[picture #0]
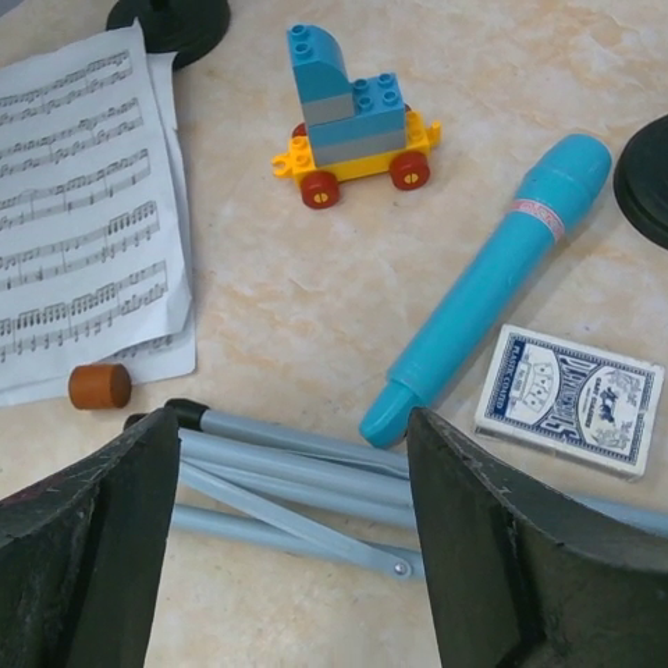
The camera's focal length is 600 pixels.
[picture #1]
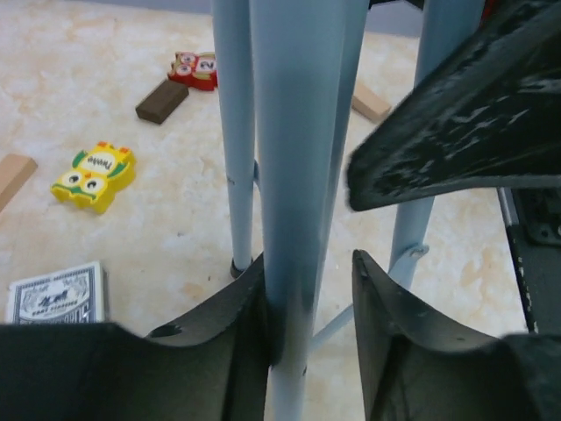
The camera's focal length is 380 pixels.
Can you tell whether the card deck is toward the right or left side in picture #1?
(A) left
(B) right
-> (A)
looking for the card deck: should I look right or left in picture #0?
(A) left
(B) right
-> (B)
